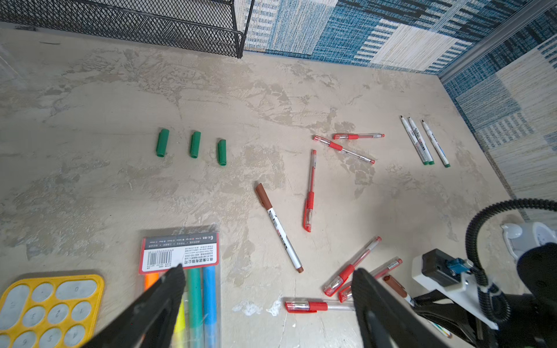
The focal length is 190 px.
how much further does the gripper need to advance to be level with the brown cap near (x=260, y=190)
roughly 20.6 cm

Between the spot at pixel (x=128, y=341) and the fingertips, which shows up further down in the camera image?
the spot at pixel (x=128, y=341)

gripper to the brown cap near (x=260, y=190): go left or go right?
left

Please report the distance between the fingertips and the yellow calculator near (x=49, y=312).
roughly 26.0 cm

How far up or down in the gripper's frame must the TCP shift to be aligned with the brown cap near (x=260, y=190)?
down by 8.4 cm

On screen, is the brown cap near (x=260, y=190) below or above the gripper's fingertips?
above

